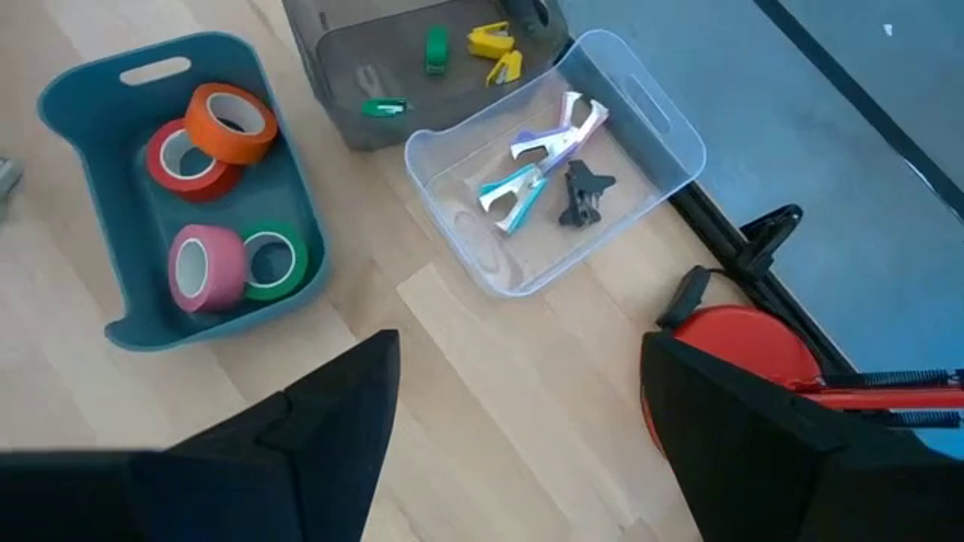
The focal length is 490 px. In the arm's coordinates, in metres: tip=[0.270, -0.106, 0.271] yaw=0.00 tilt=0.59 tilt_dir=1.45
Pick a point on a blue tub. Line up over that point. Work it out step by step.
Blue tub: at (91, 91)
Going straight down, the gripper lands at: (463, 374)
Offset right in the image ≈ -0.263 m
Offset up in the image ≈ 0.189 m
Image right, in the arm's axes = (cos(yaw), sin(yaw)) = (cos(0.00), sin(0.00)) = (1.000, 0.000)
Image up, in the arm's axes = (-sin(yaw), cos(yaw)) = (0.000, 1.000)
Move = offset right × image right + offset up × image up = -0.263 × (1.000, 0.000) + 0.189 × (0.000, 1.000) = (-0.263, 0.189) m
Goal = tip + move = (0.270, -0.106) + (-0.263, 0.189) = (0.007, 0.083) m
Length of the move = √((-0.263)² + 0.189²) = 0.324 m
Lined up to begin with (within 0.02 m)? 0.324 ≥ 0.02, so no
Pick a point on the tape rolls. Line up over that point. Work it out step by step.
Tape rolls: at (211, 136)
Going straight down, the gripper lands at: (463, 374)
Offset right in the image ≈ -0.189 m
Offset up in the image ≈ 0.169 m
Image right, in the arm's axes = (cos(yaw), sin(yaw)) = (cos(0.00), sin(0.00)) = (1.000, 0.000)
Image up, in the arm's axes = (-sin(yaw), cos(yaw)) = (0.000, 1.000)
Move = offset right × image right + offset up × image up = -0.189 × (1.000, 0.000) + 0.169 × (0.000, 1.000) = (-0.189, 0.169) m
Goal = tip + move = (0.270, -0.106) + (-0.189, 0.169) = (0.081, 0.063) m
Length of the move = √((-0.189)² + 0.169²) = 0.254 m
Lined up to begin with (within 0.02 m)? 0.254 ≥ 0.02, so no
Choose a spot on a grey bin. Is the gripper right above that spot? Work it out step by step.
Grey bin: at (339, 76)
Going straight down, the gripper lands at: (463, 374)
Offset right in the image ≈ -0.112 m
Offset up in the image ≈ 0.258 m
Image right, in the arm's axes = (cos(yaw), sin(yaw)) = (cos(0.00), sin(0.00)) = (1.000, 0.000)
Image up, in the arm's axes = (-sin(yaw), cos(yaw)) = (0.000, 1.000)
Move = offset right × image right + offset up × image up = -0.112 × (1.000, 0.000) + 0.258 × (0.000, 1.000) = (-0.112, 0.258) m
Goal = tip + move = (0.270, -0.106) + (-0.112, 0.258) = (0.158, 0.152) m
Length of the move = √((-0.112)² + 0.258²) = 0.281 m
Lined up (within 0.02 m)? 0.281 ≥ 0.02, so no
